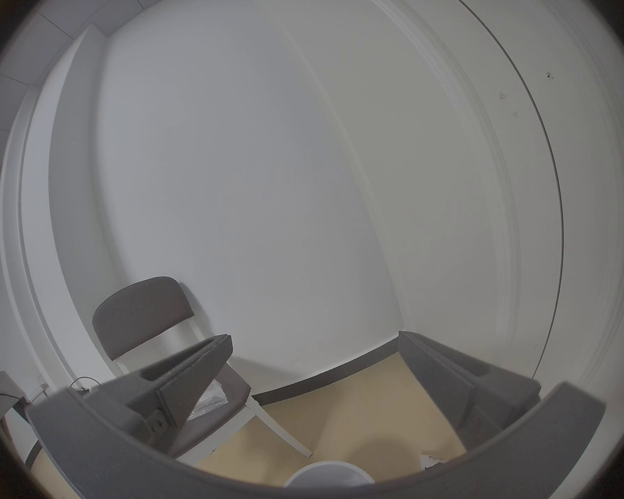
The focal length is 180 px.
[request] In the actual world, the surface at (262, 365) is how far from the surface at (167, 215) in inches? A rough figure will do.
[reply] about 30 inches
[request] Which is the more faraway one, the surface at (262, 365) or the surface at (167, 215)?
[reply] the surface at (262, 365)
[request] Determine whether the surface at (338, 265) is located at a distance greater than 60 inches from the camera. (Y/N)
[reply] N
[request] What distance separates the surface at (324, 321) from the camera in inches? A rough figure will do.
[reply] about 28 inches
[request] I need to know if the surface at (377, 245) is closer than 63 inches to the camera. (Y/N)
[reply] Y
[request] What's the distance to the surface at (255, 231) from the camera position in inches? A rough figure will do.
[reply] about 25 inches
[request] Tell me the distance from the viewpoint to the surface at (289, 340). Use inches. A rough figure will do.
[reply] about 28 inches
